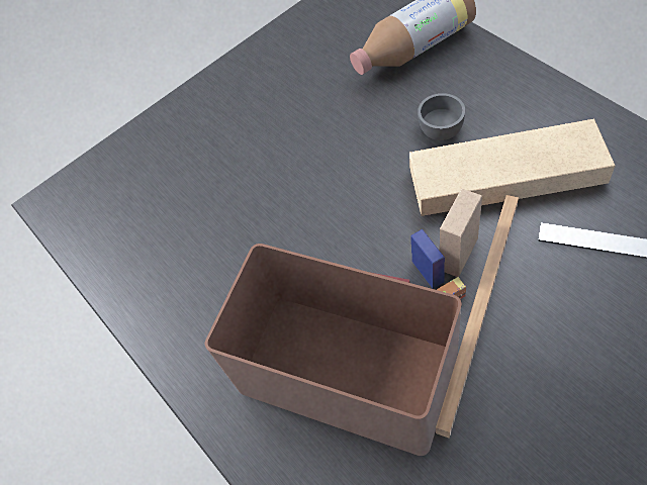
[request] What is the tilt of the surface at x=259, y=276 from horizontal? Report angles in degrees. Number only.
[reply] 90
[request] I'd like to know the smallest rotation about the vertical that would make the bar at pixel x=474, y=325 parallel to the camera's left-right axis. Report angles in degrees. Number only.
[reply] 69
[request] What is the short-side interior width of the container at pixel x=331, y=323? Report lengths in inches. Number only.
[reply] 4.3
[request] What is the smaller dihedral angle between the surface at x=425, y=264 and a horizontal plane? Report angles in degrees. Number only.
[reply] 90
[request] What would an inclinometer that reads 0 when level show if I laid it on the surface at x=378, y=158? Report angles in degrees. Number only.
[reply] 0
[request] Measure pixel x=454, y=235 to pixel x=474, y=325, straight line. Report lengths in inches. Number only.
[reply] 3.7
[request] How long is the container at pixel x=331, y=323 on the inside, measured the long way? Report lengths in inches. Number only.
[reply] 7.8
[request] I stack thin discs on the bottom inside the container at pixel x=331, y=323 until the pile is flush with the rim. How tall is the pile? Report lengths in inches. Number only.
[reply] 4.5
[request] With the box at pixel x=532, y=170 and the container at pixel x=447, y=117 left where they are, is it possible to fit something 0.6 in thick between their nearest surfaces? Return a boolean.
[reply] True
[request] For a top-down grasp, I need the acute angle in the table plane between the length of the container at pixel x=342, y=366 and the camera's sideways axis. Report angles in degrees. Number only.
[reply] 21
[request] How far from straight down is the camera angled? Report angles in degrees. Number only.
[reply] 33
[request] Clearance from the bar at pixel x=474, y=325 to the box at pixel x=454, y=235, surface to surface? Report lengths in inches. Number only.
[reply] 0.7
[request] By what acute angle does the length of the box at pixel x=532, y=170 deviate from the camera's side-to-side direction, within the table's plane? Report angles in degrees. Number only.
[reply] 7
